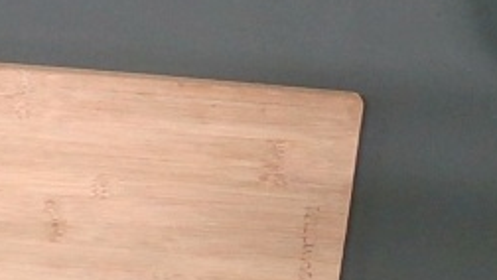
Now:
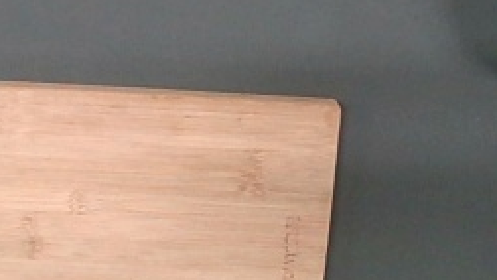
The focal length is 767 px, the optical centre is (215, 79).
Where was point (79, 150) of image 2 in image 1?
[105, 136]
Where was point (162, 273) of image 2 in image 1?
[182, 259]
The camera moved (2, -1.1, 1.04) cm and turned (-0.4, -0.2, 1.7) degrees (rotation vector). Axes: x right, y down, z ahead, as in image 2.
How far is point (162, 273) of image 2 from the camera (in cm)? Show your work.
Same point in image 1: (182, 259)
Lens distortion: small
With the camera's turn undone = (182, 259) rotated by (0.4, 0.2, -1.7) degrees = (190, 254)
Shift in x = 190 - 162 = 28 px
Pixels from centre = 190 - 215 = -25 px
Depth = (focal length · move right - pixels from centre · move ahead) / shift = (767 · 2 - (-25) · 1.04) / 28 = (1534 - (-26)) / 28 = 1560 / 28 = 55.7 cm
